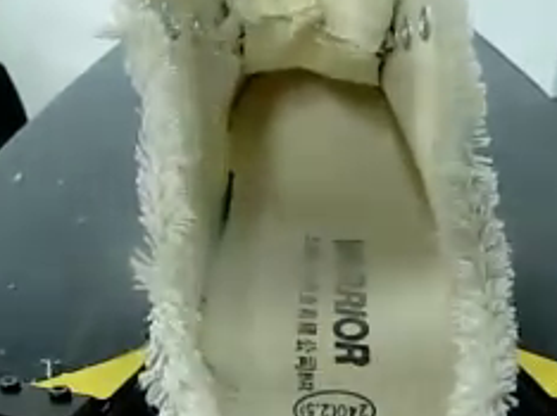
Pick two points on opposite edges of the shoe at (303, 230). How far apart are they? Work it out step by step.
Real span ≈ 7.1 cm
Edge pixels: (145, 242), (496, 217)
Span in the image = sqrt((496 - 145)^2 + (242 - 217)^2) = 352 px
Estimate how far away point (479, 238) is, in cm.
9.5
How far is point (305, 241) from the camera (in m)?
0.146
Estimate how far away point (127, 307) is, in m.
0.153
